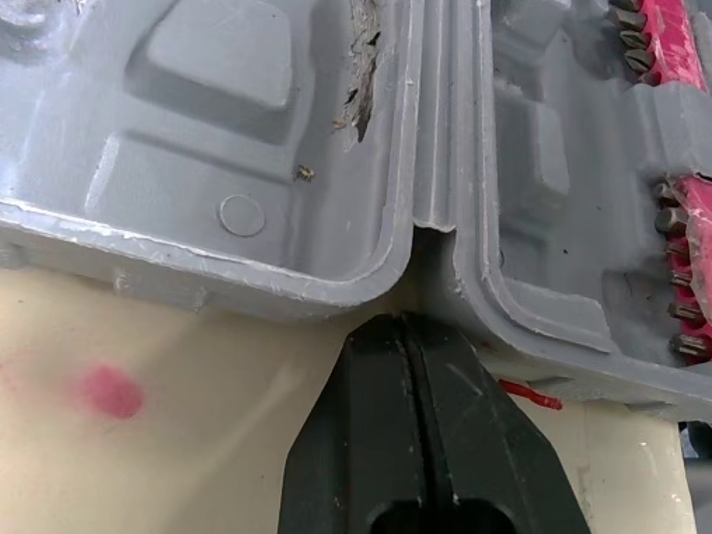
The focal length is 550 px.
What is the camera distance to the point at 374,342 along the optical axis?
8.2 centimetres

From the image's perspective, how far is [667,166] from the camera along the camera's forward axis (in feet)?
0.44

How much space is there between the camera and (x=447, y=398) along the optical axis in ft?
0.23

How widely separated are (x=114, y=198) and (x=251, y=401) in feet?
0.13

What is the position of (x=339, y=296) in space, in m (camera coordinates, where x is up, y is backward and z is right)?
(-0.004, -0.072, -0.002)

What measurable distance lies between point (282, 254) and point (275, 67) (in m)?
0.03

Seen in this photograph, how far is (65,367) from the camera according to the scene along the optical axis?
80mm

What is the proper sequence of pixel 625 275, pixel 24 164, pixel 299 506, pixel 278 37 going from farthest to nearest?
pixel 625 275
pixel 278 37
pixel 24 164
pixel 299 506

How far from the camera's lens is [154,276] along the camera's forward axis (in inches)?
2.83

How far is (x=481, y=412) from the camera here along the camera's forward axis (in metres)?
0.07

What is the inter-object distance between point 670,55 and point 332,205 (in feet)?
0.38

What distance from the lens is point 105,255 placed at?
2.60 inches

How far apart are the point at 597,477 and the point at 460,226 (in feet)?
0.22

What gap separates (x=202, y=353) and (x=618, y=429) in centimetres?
9.1

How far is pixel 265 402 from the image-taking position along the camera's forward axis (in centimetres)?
9.1

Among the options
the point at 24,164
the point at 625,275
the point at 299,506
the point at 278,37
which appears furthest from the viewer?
the point at 625,275

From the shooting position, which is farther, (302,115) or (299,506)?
(302,115)

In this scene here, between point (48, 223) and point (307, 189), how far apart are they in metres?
0.05

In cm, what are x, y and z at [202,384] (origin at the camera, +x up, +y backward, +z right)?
(-1.9, -8.7, -2.4)

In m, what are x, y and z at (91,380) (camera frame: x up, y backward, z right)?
(-0.017, -0.081, -0.040)

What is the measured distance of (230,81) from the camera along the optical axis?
95mm

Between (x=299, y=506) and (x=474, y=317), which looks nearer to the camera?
(x=299, y=506)
